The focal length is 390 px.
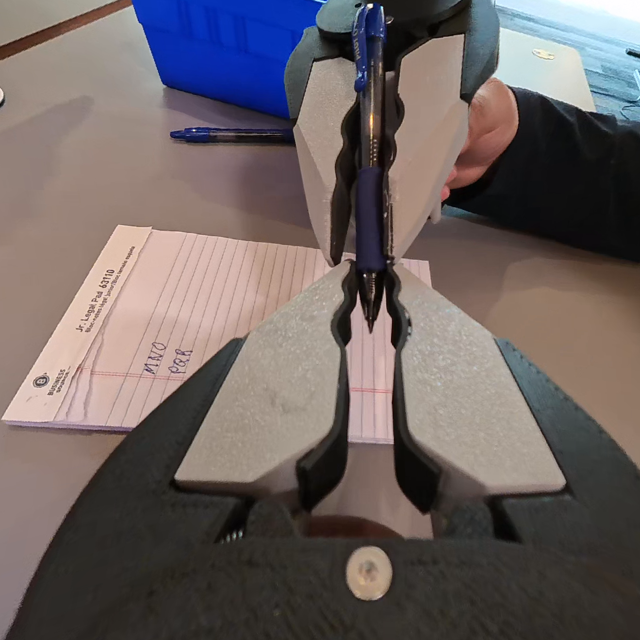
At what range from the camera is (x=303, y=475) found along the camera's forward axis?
7.1cm

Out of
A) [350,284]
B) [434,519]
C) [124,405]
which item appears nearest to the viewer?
[434,519]

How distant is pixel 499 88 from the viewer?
201mm

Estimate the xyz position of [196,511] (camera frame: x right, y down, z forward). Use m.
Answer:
(-0.018, 0.029, 0.065)

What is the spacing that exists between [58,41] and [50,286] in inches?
12.77

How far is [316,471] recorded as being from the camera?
0.072 meters

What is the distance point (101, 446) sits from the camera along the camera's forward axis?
0.631 ft

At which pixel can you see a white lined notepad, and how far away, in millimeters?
(209,313), 233 millimeters

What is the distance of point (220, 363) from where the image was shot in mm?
92

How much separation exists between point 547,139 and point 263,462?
290mm

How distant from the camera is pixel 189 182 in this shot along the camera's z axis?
300 millimetres

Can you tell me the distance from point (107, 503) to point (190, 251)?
211 millimetres

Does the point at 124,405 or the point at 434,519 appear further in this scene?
the point at 124,405

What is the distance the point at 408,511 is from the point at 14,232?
0.275m

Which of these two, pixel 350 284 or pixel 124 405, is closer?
pixel 350 284

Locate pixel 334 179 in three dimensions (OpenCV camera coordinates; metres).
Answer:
(0.006, -0.049, 0.133)

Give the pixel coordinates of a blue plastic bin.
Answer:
(220,11)

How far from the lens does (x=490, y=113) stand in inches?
7.86

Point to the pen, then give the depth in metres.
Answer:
(371, 207), 0.128 metres

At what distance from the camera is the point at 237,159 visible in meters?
0.321
